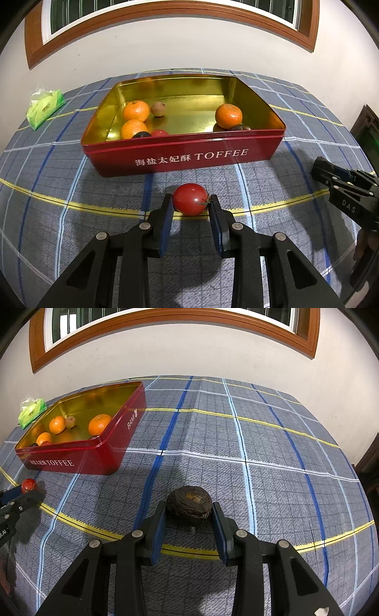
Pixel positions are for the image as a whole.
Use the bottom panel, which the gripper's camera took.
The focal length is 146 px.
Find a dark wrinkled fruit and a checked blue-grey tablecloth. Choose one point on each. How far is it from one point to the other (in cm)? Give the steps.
Dark wrinkled fruit: pixel (189, 503), depth ≈ 10.5 cm
Checked blue-grey tablecloth: pixel (261, 440), depth ≈ 20.3 cm
Gap across the image ≈ 13.1 cm
Depth gap = 20.3 − 10.5 = 9.8 cm
Total distance = √(gap across the image² + depth gap²) = √(13.1² + 9.8²) = 16.4 cm
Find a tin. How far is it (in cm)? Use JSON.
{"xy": [71, 462], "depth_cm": 13.3}
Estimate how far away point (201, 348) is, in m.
0.42
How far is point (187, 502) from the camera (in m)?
0.11
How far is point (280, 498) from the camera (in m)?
0.14
